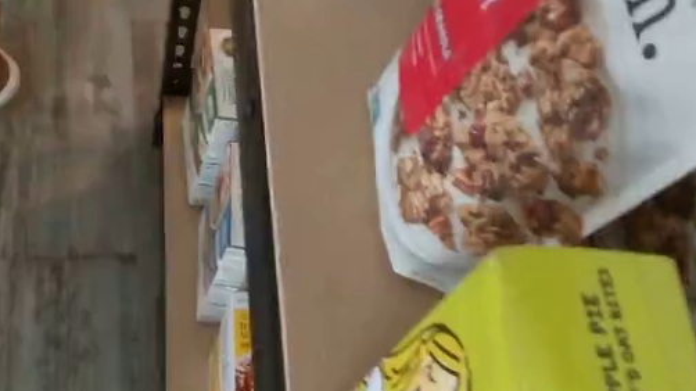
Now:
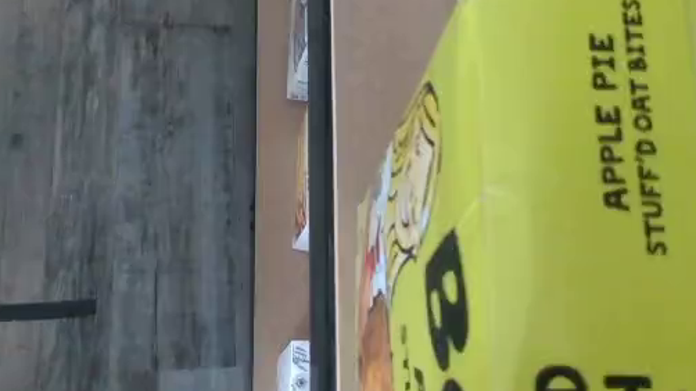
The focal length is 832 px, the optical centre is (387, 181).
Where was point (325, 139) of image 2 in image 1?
[275, 369]
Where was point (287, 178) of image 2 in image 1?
out of view
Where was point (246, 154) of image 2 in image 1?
[153, 382]
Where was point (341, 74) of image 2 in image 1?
[290, 310]
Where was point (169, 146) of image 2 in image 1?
[73, 380]
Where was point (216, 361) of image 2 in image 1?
out of view
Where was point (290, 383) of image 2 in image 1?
out of view
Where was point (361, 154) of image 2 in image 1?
[312, 381]
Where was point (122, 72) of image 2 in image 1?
[25, 308]
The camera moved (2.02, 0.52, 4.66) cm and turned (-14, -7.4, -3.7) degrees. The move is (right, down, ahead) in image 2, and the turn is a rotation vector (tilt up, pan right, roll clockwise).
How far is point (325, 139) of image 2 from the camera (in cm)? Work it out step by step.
Match in image 1: (275, 369)
Lens distortion: small
Corrected for the turn = (275, 369) rotated by (14, 7.4, 3.7) degrees = (380, 158)
Shift in x = 380 - 325 = 55 px
Pixels from centre = 380 - 387 = -7 px
Depth = (focal length * move right - pixels from centre * move ahead) / shift = (832 * 2.02 - (-7) * 4.66) / 55 = (1680.64 - (-32.62)) / 55 = 1713.26 / 55 = 31.2 cm
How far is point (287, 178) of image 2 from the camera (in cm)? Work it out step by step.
Match in image 1: out of view, so can't triangulate
Estimated depth: about 96.2 cm
